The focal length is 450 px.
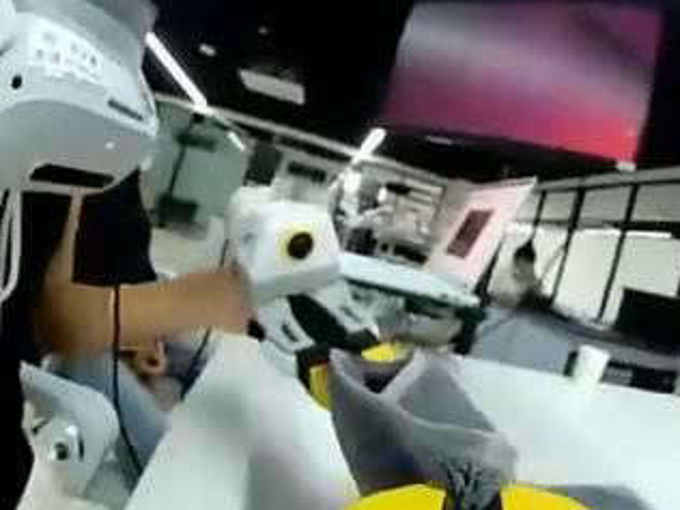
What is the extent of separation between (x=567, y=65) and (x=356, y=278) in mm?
562

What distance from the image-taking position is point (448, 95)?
2.989 feet

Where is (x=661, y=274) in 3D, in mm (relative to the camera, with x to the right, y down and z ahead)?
(2830, 155, 3320)

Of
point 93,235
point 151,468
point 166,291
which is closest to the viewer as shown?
point 151,468

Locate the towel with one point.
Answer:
[431, 420]

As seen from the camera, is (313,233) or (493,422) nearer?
(313,233)

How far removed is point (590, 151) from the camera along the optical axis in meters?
0.692

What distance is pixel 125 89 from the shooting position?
0.882 ft

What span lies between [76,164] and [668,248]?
14.179 ft

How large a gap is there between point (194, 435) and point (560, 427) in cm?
48.8

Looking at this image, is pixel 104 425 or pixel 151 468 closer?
pixel 151 468

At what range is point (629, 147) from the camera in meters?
0.647

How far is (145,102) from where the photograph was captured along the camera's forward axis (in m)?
0.309

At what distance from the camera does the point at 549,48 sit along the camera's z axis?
2.505 feet

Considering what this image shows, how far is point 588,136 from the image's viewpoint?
2.288 feet

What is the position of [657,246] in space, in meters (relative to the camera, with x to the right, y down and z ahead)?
(2.873, -0.107, 3.441)

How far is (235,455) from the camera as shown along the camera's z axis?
1.053 ft

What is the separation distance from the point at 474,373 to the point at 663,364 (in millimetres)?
2325
